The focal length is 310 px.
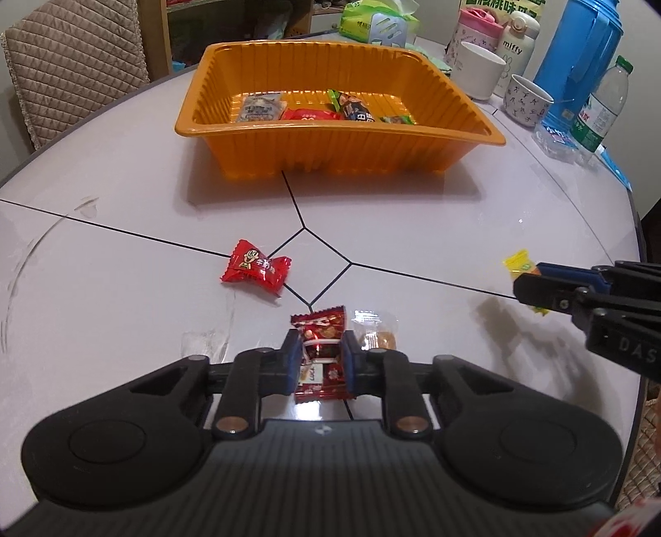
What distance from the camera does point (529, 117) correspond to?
38.7 centimetres

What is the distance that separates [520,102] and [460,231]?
13.22 inches

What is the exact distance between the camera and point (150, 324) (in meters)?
0.18

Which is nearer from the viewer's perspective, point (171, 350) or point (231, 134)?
point (171, 350)

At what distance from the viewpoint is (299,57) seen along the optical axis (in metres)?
0.32

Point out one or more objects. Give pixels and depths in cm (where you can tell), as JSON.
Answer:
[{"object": "yellow candy", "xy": [517, 264], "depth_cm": 16.9}, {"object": "orange tray", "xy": [248, 145], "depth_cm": 21.5}, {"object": "blue thermos", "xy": [578, 62]}, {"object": "water bottle", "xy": [603, 108]}, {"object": "dark red snack packet", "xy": [320, 331], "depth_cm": 16.2}, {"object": "red candy", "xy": [255, 267], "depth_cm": 18.7}]

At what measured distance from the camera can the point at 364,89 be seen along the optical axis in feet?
1.18

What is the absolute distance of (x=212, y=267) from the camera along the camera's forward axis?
0.20 m

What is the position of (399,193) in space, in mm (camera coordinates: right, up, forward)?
(69, 61, 266)

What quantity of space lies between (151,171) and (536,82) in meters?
0.68

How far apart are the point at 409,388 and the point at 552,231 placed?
31.5cm

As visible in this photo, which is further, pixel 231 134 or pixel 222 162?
pixel 222 162

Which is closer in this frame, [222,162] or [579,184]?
[222,162]

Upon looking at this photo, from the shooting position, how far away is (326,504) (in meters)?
0.04

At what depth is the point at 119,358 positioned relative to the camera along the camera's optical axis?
0.525ft

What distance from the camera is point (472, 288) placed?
22.1 cm

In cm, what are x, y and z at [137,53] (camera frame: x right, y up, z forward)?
(-57.0, 64.1, 65.8)

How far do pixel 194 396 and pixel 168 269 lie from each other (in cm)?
14.6
